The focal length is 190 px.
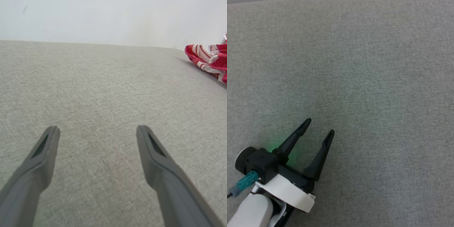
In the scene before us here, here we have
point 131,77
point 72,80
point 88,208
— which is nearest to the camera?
point 88,208

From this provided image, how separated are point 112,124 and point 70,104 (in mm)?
38

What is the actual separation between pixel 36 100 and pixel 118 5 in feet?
1.69

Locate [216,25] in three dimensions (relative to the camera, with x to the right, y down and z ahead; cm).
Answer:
(53.0, -45.6, 101.4)

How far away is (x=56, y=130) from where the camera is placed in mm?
95

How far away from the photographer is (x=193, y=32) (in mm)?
923

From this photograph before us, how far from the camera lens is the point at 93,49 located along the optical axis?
0.28 m

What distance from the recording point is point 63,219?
0.09 meters

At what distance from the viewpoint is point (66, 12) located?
0.46 m

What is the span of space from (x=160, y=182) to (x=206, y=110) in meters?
0.18

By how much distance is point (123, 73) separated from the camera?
0.789ft

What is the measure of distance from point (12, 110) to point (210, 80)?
1.079 ft

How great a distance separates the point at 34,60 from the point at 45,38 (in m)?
0.32

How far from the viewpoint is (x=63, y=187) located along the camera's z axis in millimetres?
98

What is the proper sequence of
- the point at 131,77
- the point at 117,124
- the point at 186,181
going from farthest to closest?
the point at 131,77, the point at 117,124, the point at 186,181

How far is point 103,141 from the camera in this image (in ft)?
0.44

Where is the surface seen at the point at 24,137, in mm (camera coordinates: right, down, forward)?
(-54, 14, 111)

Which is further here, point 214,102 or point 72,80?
point 214,102

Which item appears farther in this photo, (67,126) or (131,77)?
(131,77)

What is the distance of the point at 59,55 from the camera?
22.7 cm

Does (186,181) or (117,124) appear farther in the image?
(117,124)

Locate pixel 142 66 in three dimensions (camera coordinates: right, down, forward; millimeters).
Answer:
(41, -71, 286)

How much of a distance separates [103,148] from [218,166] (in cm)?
9.7
